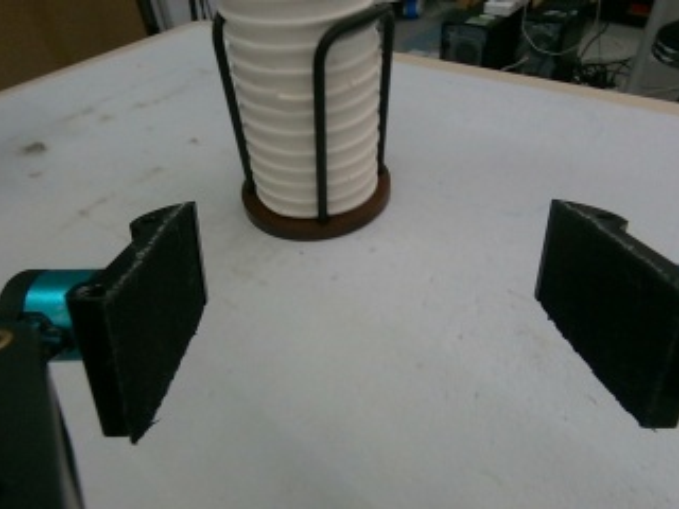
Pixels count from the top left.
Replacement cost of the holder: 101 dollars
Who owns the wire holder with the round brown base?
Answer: I can't tell from the photo who owns it.
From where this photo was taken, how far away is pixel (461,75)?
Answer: 18.9 inches
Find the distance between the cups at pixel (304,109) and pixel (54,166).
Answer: 11.1 inches
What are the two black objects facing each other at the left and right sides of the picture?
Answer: Your gripper's fingers
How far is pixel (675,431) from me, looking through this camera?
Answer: 7.6 inches
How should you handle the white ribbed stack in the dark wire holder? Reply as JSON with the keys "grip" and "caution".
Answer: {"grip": "close gently around the holder and keep it upright", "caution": "avoid squeezing the white stack hard or tipping it over"}
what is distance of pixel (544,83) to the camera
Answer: 17.7 inches
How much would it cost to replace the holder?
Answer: Replacing the holder would cost 101 dollars.
